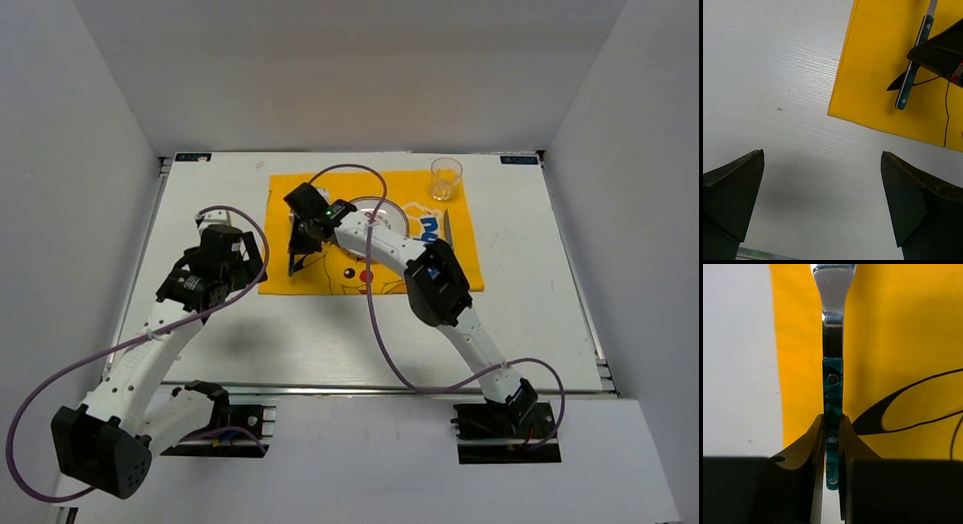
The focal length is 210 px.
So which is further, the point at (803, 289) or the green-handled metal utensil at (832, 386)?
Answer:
The point at (803, 289), by depth.
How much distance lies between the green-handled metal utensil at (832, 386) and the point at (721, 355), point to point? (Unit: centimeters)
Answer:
I get 18.4 cm.
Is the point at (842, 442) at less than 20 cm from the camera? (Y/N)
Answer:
Y
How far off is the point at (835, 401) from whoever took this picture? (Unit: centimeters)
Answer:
The camera is 12.9 cm from the point at (835, 401).
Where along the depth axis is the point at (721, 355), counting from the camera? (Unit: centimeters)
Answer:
Close to 25.0 cm.
